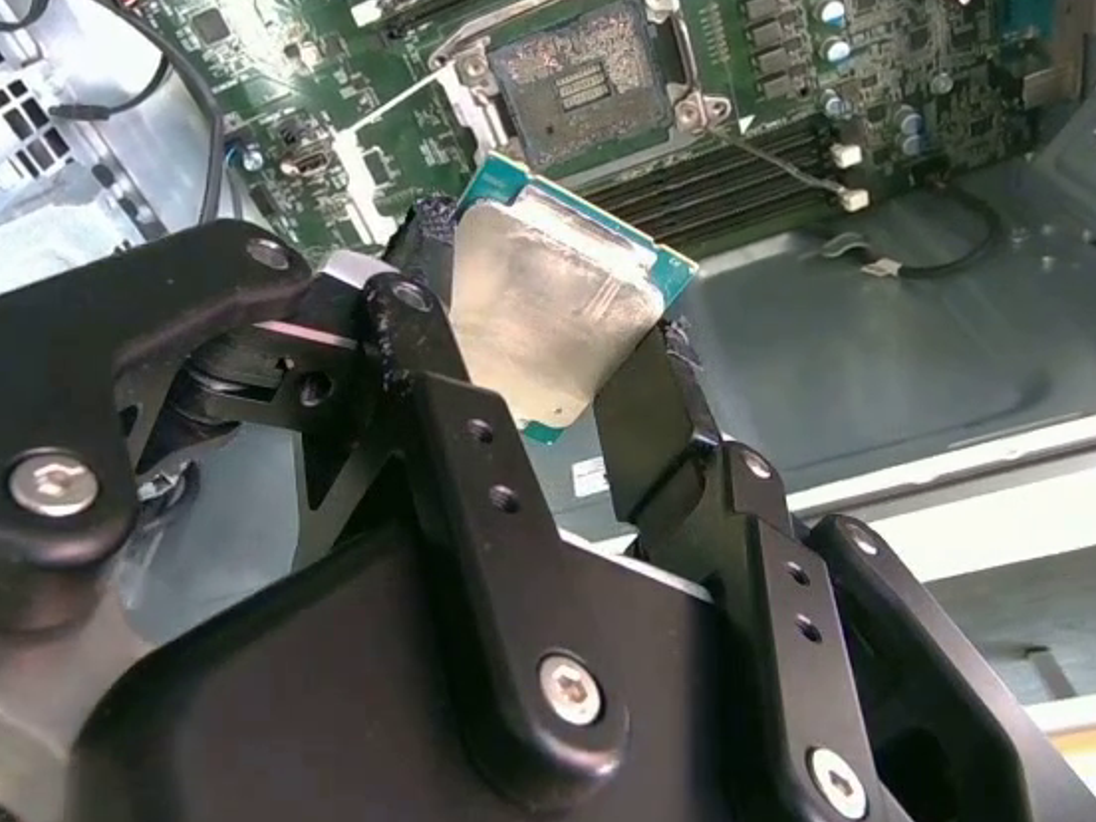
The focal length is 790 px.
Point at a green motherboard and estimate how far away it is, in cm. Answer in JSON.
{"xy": [604, 32], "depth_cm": 28.8}
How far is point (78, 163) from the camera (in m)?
0.329
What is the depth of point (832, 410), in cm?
25.5
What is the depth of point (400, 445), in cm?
8.8
